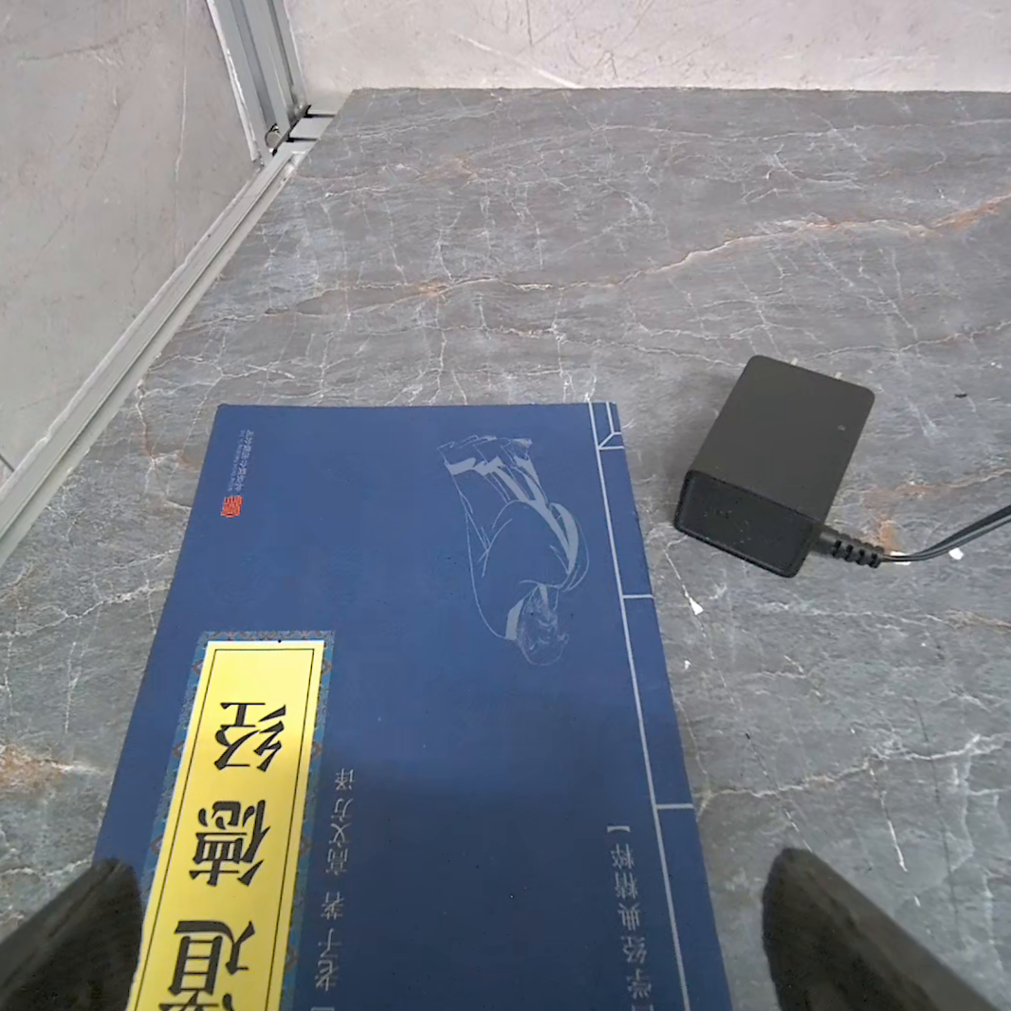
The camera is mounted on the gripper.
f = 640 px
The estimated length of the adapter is 5 centimeters.
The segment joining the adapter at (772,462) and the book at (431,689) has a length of 10 centimeters.
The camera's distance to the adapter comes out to 17 centimeters.
